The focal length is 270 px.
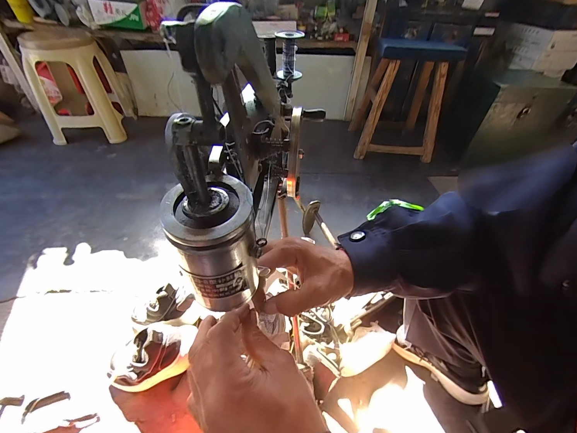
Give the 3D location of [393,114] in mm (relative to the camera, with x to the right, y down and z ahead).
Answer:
(590, -572, 1489)

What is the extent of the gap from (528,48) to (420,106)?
0.421 metres

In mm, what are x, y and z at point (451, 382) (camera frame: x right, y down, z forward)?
(366, 374, 597)

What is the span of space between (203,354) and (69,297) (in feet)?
2.449

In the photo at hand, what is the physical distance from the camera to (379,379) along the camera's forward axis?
0.640m

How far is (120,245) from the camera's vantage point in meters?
0.871

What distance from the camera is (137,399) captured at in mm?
586

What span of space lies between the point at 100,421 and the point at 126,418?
1.98 inches

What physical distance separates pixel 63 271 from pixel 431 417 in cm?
104.0

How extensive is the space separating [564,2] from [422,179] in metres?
0.725

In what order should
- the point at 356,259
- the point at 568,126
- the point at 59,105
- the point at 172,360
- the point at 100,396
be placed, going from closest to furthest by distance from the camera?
the point at 356,259 < the point at 172,360 < the point at 100,396 < the point at 568,126 < the point at 59,105

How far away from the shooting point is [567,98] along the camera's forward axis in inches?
37.38

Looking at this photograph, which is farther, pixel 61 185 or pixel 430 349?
pixel 61 185

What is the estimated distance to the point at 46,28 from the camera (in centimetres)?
104.8

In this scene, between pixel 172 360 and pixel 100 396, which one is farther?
pixel 100 396

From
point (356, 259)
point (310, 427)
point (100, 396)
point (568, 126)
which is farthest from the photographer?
point (568, 126)

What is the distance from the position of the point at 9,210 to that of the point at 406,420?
1340 mm

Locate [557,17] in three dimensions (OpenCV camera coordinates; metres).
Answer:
(0.939, -0.692, 0.924)

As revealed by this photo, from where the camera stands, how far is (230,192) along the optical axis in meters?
0.182

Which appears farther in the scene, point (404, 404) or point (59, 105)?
point (59, 105)

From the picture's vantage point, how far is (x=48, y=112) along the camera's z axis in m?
1.111

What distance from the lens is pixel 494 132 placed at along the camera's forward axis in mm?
1098

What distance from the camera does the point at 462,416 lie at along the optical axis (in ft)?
1.899
